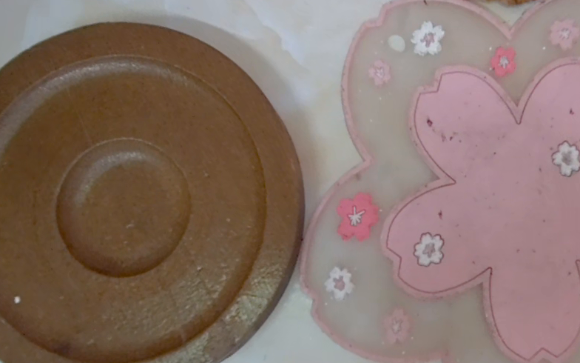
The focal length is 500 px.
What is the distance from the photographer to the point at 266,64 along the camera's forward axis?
0.606 ft

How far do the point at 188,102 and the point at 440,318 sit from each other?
0.106m

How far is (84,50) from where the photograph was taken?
0.608ft

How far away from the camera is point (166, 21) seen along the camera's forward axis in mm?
194

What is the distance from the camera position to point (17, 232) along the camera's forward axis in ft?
0.595

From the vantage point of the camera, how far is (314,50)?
18.3 cm

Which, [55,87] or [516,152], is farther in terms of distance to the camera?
[55,87]

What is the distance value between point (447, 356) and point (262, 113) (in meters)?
0.097

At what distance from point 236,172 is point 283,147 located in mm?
17

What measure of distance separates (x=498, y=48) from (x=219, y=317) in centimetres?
12.7

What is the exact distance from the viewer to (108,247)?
17.8 cm

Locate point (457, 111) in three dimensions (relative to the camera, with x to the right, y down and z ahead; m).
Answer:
(0.059, -0.023, 0.169)

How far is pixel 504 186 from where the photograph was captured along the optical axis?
161 millimetres

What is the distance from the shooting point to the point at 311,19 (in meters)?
0.185

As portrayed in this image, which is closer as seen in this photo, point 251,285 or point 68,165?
point 251,285

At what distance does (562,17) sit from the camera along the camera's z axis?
16.8cm

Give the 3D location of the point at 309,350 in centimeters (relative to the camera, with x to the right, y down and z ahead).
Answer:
(0.7, 5.2, 16.5)

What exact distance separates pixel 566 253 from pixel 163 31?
15.0 cm

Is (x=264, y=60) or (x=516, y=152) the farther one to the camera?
(x=264, y=60)

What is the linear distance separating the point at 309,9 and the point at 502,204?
3.68 inches

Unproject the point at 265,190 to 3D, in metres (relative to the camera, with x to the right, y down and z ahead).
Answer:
(-0.006, 0.003, 0.168)
